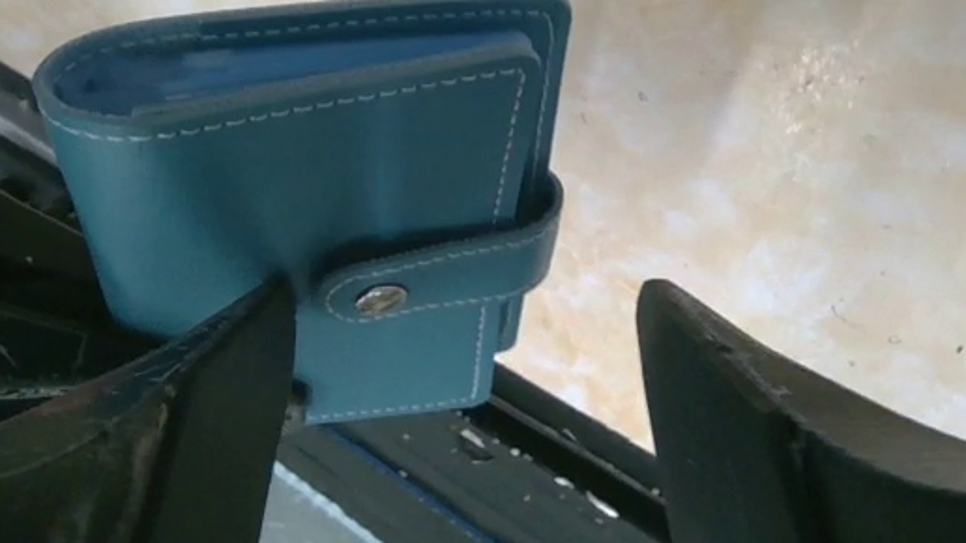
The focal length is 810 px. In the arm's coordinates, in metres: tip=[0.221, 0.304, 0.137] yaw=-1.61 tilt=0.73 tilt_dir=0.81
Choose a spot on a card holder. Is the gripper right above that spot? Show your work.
Card holder: pixel (307, 143)
Spot straight below the gripper: (465, 293)
Gap right in the image ≈ -0.008 m
Gap up in the image ≈ 0.037 m
Image right, in the arm's axes = (cos(yaw), sin(yaw)) = (cos(-1.61), sin(-1.61)) = (-0.039, -0.999)
Image up, in the arm's axes = (-sin(yaw), cos(yaw)) = (0.999, -0.039)
Move = gap right * image right + gap up * image up = -0.008 * (-0.039, -0.999) + 0.037 * (0.999, -0.039) = (0.037, 0.007) m
New position = tip + move = (0.221, 0.304) + (0.037, 0.007) = (0.258, 0.311) m
Length of the move = sqrt(0.037^2 + 0.007^2) = 0.038 m
Lined up (within 0.02 m)? 0.038 >= 0.02, so no
